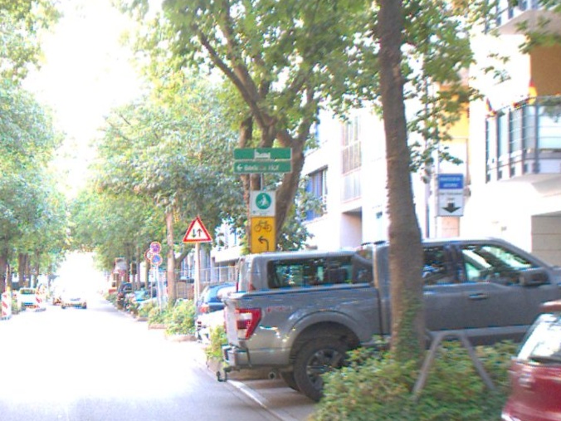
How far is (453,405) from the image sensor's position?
1297cm

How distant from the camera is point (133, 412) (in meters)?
16.1

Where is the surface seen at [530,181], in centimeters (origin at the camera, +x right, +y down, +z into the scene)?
(498, -55, 2767)

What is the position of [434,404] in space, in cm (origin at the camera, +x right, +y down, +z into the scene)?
(146, 177, 1296)

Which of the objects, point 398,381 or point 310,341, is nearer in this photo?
point 398,381

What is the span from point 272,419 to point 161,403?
2.12m

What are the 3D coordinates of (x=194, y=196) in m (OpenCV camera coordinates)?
(-2.34, -0.38, 36.70)

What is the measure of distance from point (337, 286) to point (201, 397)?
8.28 ft

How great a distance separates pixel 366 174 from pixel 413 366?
99.2 feet

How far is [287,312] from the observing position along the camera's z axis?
17.6 meters

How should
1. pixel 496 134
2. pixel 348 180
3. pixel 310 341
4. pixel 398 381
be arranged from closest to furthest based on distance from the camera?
pixel 398 381 → pixel 310 341 → pixel 496 134 → pixel 348 180

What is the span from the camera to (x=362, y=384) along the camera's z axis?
1315cm

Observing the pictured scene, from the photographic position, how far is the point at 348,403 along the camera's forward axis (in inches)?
518

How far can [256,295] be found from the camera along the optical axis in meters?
17.7

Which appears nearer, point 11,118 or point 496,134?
point 496,134

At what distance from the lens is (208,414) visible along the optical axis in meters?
16.1

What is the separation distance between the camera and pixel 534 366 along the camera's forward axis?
29.3 ft

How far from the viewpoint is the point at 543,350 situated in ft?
29.7

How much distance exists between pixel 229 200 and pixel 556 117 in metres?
13.5

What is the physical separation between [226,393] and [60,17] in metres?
6.95

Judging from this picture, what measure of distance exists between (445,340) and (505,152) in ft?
43.2

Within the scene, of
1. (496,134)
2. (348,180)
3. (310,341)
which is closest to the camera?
(310,341)

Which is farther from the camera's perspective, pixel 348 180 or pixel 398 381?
pixel 348 180
